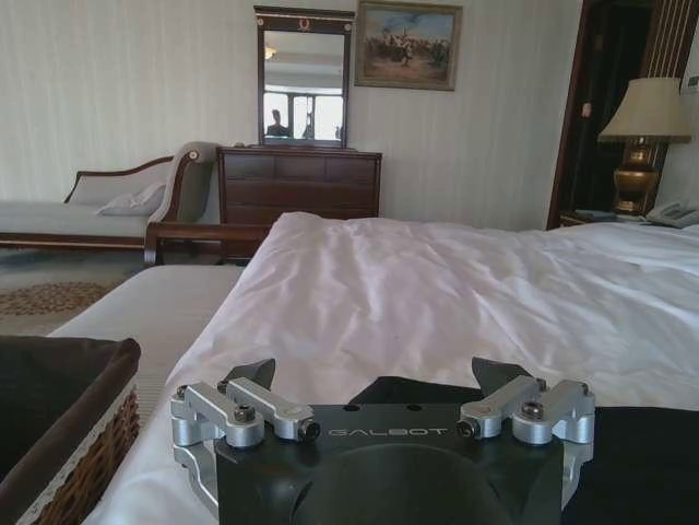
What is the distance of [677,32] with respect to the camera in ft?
7.851

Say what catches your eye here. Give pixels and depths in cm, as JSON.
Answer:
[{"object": "clothes", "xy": [646, 458], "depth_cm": 39.6}]

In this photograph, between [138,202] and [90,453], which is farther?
[138,202]

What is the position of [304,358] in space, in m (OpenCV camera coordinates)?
(-0.060, 0.114, 0.552)

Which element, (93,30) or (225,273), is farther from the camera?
(93,30)

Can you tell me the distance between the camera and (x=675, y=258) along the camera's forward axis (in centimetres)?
111.5

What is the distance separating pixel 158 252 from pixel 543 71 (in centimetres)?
325.6

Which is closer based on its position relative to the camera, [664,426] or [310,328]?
[664,426]

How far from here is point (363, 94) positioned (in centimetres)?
338.1

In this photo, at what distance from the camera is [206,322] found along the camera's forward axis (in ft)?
3.628

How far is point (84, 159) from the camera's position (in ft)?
10.933

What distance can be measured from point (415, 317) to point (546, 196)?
343.3cm

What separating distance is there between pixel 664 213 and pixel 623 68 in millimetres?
1731

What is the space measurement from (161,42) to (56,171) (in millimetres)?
1289

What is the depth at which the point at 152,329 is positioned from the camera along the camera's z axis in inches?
40.68

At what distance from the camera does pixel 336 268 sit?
3.178 feet

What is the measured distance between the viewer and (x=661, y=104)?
2.190 meters

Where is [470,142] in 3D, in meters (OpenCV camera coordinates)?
(0.976, -1.034, 3.534)
